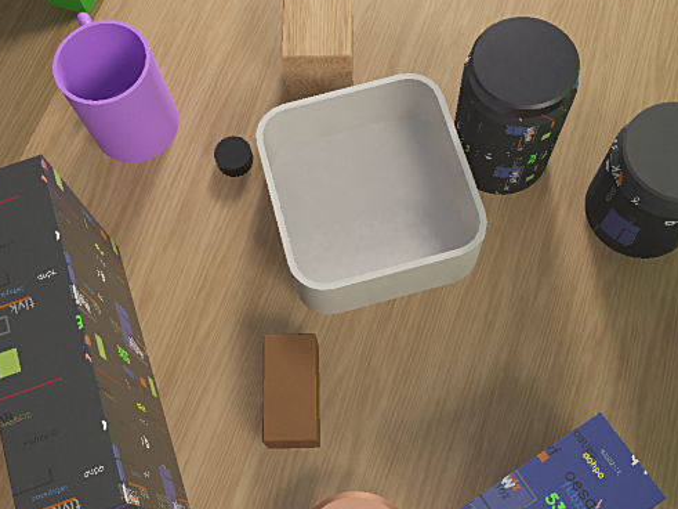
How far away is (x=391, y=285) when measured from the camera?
59.9 centimetres

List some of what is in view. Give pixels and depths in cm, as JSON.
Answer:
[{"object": "cube", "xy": [318, 44], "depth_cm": 64.9}, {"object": "cap", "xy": [234, 156], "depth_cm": 66.4}, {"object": "mug", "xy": [108, 73], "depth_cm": 67.7}, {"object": "bin", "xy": [370, 192], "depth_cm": 66.0}]

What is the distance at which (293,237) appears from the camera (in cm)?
64.9

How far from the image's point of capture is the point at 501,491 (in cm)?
50.4

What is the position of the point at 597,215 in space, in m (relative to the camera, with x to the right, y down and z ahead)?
(0.193, -0.029, 0.616)

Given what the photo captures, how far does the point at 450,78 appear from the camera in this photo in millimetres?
697

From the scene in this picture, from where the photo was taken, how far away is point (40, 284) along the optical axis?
47.6cm

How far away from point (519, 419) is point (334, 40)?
12.69 inches

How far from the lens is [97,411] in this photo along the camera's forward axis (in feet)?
1.469

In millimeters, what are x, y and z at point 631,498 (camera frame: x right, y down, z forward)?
(178, 148, 499)

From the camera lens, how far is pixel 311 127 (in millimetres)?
660

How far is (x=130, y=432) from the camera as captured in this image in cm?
48.7
